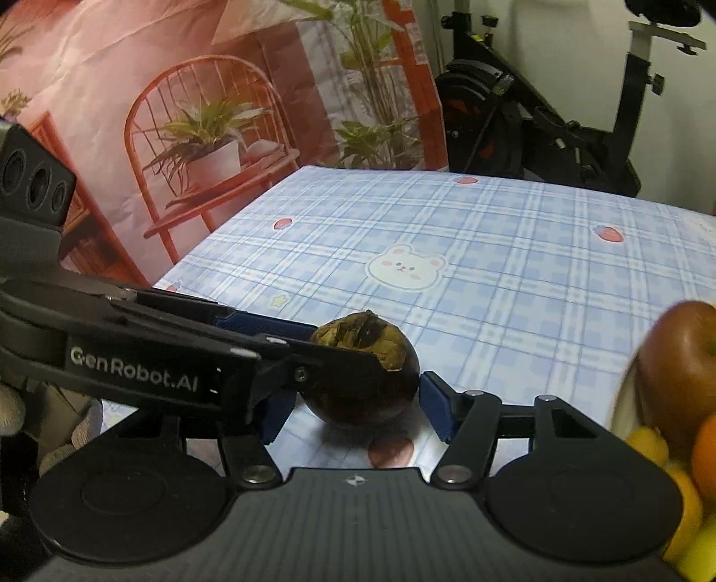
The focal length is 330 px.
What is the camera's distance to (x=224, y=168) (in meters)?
0.766

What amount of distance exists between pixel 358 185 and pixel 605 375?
1.185 ft

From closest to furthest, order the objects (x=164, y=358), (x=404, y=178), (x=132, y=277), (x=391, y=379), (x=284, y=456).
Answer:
(x=164, y=358)
(x=391, y=379)
(x=284, y=456)
(x=404, y=178)
(x=132, y=277)

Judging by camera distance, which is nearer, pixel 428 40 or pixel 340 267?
pixel 340 267

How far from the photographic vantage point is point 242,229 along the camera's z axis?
0.425 m

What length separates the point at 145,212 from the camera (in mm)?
708

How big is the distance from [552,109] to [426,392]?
97.5 cm

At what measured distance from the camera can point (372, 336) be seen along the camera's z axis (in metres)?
0.131

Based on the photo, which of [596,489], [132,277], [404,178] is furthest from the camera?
[132,277]

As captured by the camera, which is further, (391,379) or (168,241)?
(168,241)

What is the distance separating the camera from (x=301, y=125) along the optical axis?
81.4 cm

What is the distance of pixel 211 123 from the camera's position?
693 millimetres

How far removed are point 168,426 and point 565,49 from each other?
133.3cm

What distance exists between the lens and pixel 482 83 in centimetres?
83.9

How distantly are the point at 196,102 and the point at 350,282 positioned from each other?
69.7 cm

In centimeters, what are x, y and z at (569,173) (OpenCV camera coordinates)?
(63.6, -35.6, 79.1)

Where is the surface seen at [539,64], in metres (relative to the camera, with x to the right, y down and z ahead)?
(0.674, -0.834, 0.864)

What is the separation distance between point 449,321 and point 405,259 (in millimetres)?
81

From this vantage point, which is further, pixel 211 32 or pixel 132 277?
pixel 132 277

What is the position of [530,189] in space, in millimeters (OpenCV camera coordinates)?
(189, -111, 309)

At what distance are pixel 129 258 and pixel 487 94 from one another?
1.135 meters

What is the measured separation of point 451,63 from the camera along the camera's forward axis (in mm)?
899

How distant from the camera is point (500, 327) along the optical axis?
0.641 feet
